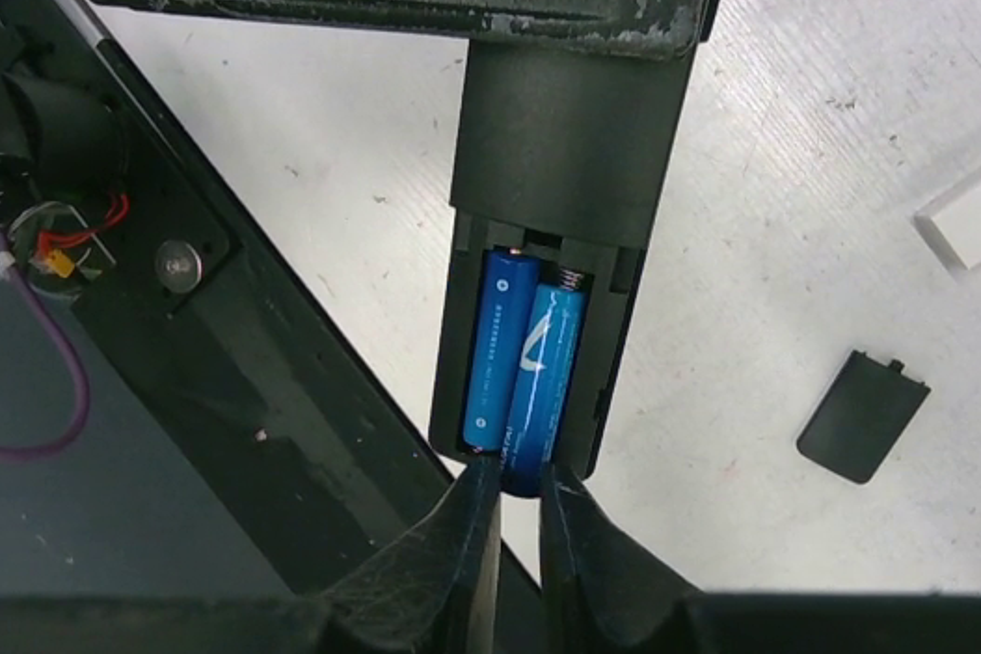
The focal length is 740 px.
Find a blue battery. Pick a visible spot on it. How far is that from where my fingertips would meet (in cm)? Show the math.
Where the fingertips would meet: pixel (517, 472), depth ≈ 14.9 cm
Blue battery: pixel (555, 327), depth ≈ 14.1 cm
Ahead = object depth - fingertip depth = 14.1 - 14.9 = -0.8 cm
Right of the fingertips ≈ 0.7 cm
Down from the fingertips ≈ -2.9 cm
Total distance = √(ahead² + right² + down²) = √((-0.8)² + 0.7² + (-2.9)²) = 3.1 cm
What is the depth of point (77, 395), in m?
0.463
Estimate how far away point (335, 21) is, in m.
0.109
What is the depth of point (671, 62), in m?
0.118
